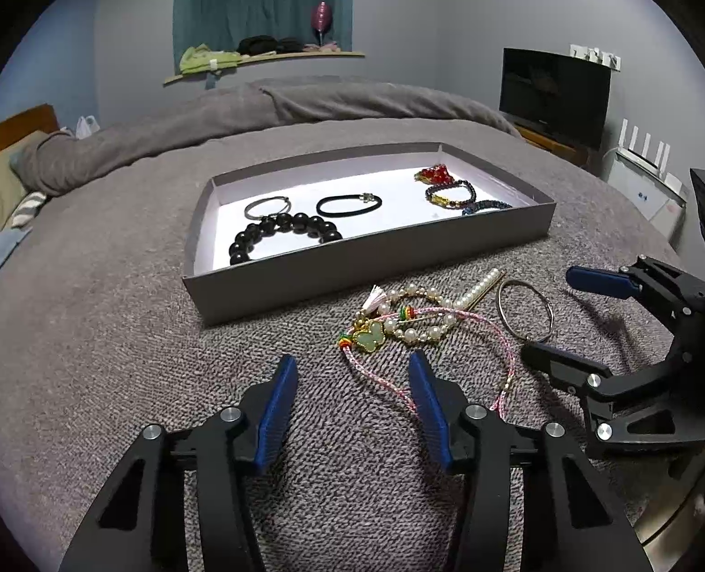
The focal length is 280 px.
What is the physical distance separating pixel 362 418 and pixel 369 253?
86 mm

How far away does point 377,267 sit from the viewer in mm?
161

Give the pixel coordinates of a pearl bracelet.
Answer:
[418,329]

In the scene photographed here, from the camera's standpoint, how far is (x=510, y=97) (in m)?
1.168

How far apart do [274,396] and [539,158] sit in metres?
0.638

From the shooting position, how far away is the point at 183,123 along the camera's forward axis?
580 millimetres

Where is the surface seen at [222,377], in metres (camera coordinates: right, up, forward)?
(-0.062, -0.043, 0.118)

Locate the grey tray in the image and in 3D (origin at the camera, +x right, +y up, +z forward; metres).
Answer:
(354, 273), at (0.001, 0.007, 0.157)

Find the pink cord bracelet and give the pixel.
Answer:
[445, 354]

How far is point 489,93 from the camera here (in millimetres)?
1444

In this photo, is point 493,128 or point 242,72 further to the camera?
point 242,72

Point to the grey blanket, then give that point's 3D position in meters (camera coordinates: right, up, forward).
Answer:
(128, 354), at (-0.138, -0.041, 0.127)

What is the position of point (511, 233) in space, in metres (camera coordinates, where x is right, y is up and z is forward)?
(0.124, 0.042, 0.191)

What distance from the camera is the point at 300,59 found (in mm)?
1641

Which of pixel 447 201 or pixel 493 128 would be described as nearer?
pixel 447 201

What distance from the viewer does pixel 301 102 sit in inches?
24.75

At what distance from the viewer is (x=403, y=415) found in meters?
0.108

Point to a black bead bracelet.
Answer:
(282, 226)

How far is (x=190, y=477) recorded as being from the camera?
3.22 inches

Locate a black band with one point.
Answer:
[350, 205]

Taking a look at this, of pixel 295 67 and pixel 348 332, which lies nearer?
pixel 348 332

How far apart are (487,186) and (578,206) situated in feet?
0.472

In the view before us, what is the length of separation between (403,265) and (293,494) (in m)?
0.136
